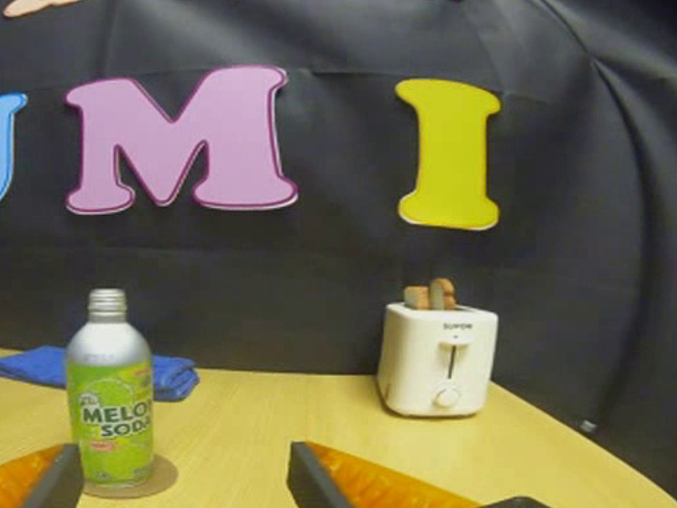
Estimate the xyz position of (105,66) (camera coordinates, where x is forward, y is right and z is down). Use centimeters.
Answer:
(50.0, -32.8, -38.0)

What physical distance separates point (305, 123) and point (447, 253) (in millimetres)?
303

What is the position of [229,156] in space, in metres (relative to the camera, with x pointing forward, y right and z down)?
(0.551, -0.147, -0.165)

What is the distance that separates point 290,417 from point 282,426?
3.2 cm

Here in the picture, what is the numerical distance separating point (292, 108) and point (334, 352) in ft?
1.41

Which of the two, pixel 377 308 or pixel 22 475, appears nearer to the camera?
pixel 22 475

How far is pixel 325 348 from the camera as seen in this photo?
61.0 centimetres

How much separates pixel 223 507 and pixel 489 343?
376 mm

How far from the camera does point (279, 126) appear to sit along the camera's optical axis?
558 millimetres

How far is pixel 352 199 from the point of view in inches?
23.06

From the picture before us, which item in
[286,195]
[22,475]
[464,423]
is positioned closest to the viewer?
[22,475]

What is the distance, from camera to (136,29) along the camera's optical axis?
0.50 meters

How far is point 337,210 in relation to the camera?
0.58 m

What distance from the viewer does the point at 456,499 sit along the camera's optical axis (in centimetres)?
9.4

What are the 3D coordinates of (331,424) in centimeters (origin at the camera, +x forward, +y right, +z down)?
(40.9, 0.4, 21.2)

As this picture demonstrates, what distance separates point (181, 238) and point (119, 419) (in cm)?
37.9

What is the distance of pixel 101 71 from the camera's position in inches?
19.67

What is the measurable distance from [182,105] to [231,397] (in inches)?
19.09

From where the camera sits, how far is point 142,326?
1.833 ft

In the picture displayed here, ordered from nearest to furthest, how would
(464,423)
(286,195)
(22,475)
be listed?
1. (22,475)
2. (464,423)
3. (286,195)

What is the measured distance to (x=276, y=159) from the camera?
562 millimetres

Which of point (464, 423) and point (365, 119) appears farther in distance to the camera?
point (365, 119)

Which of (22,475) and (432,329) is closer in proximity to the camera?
(22,475)
